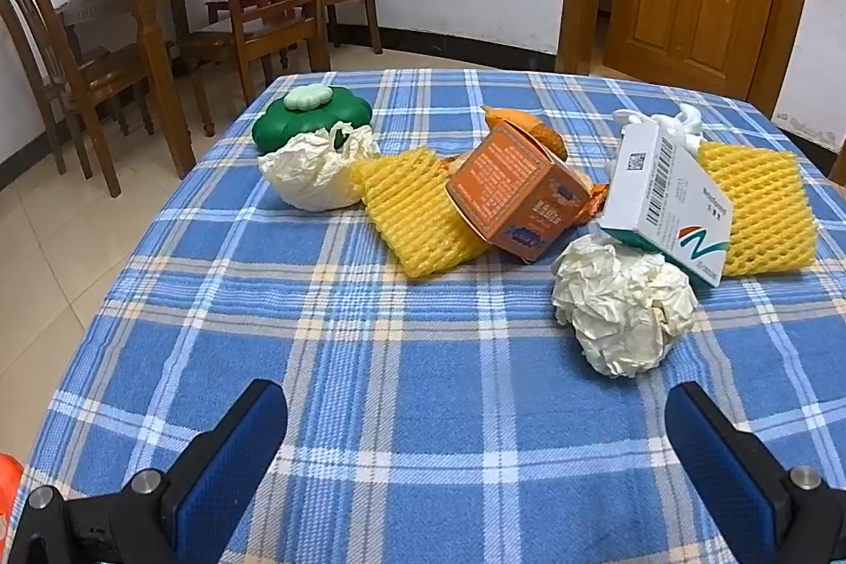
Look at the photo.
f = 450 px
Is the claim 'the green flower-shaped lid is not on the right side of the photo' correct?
yes
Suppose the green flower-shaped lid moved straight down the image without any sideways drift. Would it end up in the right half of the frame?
no
